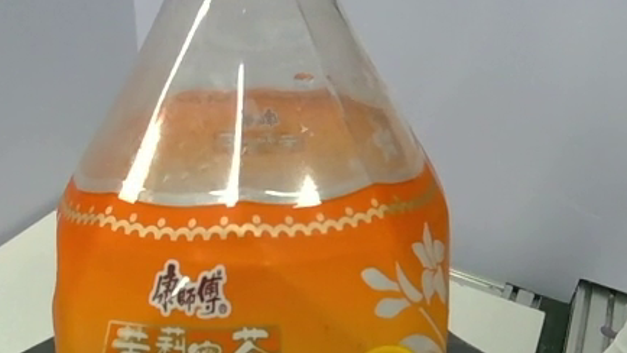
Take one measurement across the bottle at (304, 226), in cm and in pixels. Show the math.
True size ≈ 5.4 cm
Endpoints: (59, 223), (446, 229)
Size in the image = √((446 − 59)² + (229 − 223)²) = 387 px
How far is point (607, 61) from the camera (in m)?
0.708
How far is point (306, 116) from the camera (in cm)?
8.4
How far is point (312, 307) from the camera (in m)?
0.076
